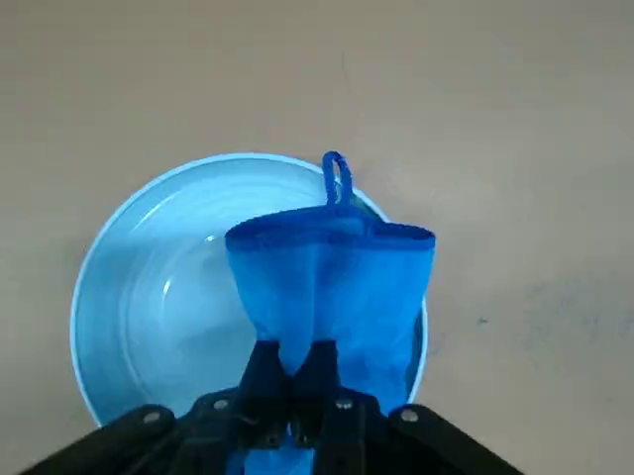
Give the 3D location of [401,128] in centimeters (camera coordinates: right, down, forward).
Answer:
(5.1, -7.1, 23.8)

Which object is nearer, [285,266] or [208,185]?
[285,266]

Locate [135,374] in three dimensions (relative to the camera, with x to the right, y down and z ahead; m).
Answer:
(-0.110, 0.080, 0.227)

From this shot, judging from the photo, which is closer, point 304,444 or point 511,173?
point 304,444

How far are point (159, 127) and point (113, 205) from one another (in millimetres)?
57

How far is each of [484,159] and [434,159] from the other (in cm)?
3.2

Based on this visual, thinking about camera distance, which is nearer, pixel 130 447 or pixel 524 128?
pixel 130 447

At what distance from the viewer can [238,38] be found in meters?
0.235

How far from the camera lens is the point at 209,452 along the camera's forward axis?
3.12 inches

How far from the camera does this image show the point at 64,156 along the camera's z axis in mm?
236

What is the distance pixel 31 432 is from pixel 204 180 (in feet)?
0.635

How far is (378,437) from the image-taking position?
0.092m

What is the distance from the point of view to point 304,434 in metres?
0.109

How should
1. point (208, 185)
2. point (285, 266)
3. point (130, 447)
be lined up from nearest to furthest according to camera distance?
point (130, 447) < point (285, 266) < point (208, 185)

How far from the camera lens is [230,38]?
235mm

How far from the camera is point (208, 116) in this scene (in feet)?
0.775

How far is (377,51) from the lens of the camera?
236 millimetres

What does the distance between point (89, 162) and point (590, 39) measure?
321 mm

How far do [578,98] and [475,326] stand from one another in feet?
0.514

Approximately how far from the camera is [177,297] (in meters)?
0.232

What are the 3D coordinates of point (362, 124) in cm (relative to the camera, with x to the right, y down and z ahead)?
(2.6, -7.3, 23.7)

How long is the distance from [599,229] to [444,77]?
137 millimetres

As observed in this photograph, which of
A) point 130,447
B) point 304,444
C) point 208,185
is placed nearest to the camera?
point 130,447
